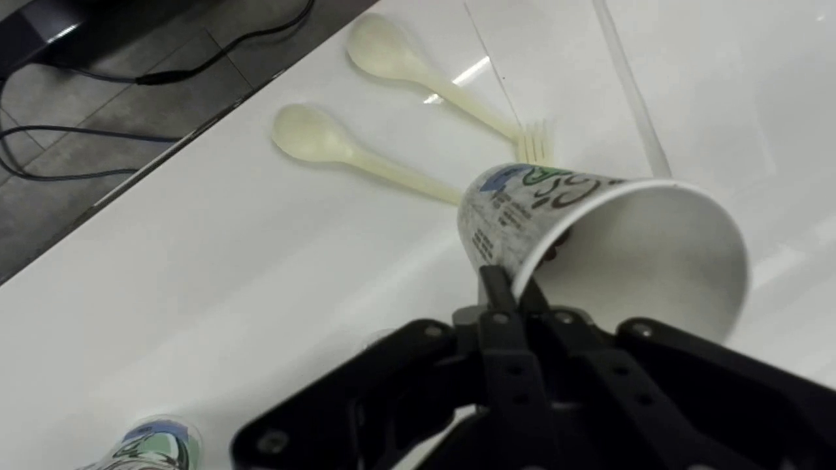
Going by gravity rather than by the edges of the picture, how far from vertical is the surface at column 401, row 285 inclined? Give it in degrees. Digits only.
90

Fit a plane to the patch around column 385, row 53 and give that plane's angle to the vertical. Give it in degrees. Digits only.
88

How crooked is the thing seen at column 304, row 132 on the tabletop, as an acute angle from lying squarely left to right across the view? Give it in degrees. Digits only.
18

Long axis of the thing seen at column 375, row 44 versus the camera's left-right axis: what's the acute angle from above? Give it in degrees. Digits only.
26

